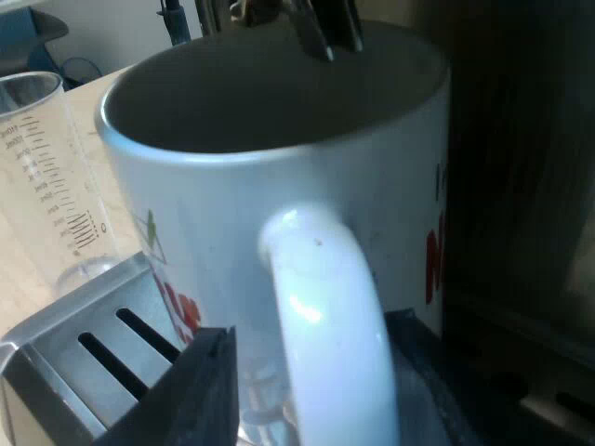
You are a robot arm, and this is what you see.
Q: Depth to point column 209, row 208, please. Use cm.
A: Point column 209, row 208 sits about 10.8 cm away.
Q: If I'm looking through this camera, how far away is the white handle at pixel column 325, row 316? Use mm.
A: It's 90 mm away.
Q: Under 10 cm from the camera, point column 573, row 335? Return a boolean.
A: false
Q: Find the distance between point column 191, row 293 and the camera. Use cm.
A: I'd say 12.8 cm.
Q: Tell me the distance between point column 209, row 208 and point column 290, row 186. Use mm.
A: Looks like 16 mm.
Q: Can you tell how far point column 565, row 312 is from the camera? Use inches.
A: I'd say 6.9 in.
